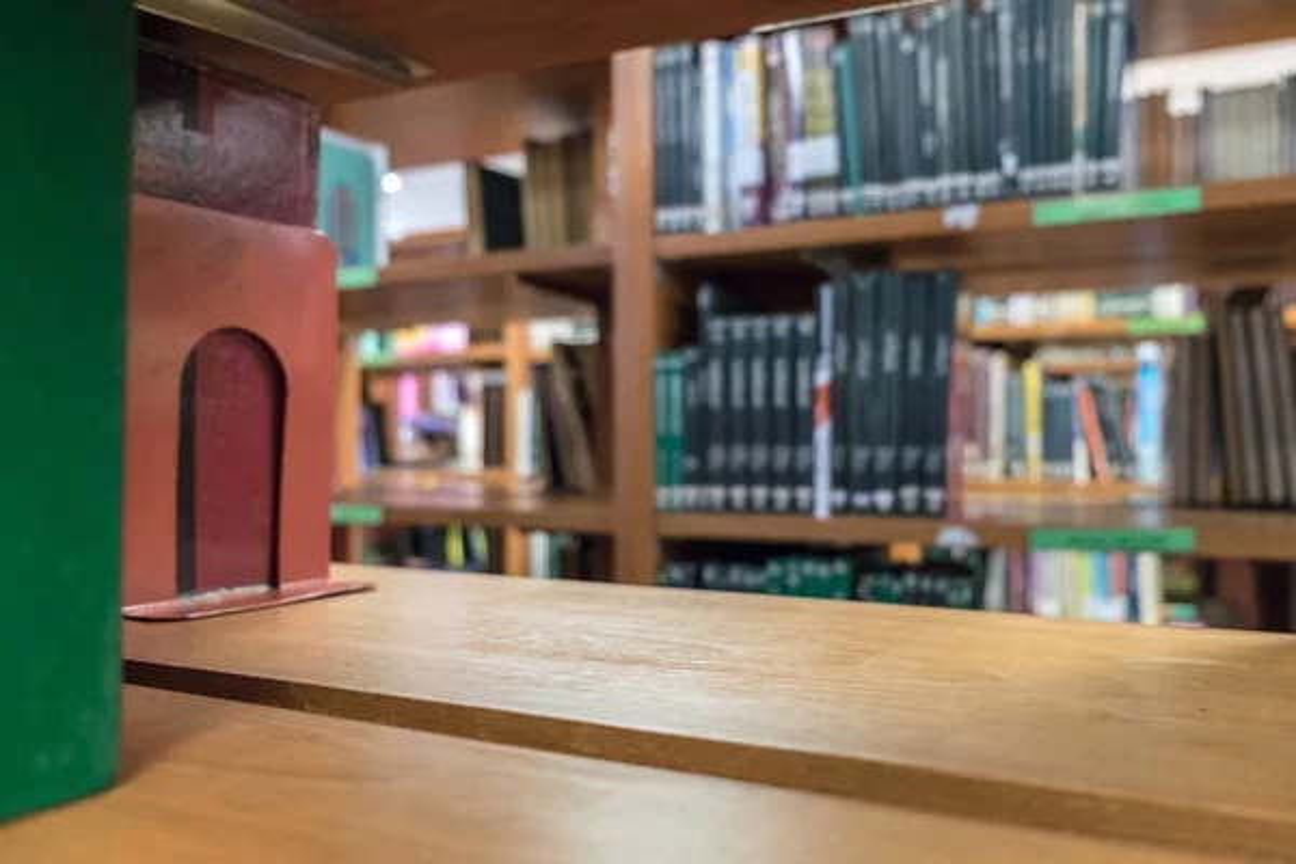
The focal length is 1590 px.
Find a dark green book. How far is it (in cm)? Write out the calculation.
Location: (862, 389)
Edge pixels: (860, 510), (865, 273)
Size in the image = √((865 - 860)² + (510 - 273)²) = 237 px
Actual size ≈ 28.0 cm
Distance = focal length × actual size / size in the image = 1590 × 28.0 / 237 = 187.8 cm
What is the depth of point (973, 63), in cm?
185.8
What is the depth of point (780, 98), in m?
1.951
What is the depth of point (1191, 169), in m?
2.011
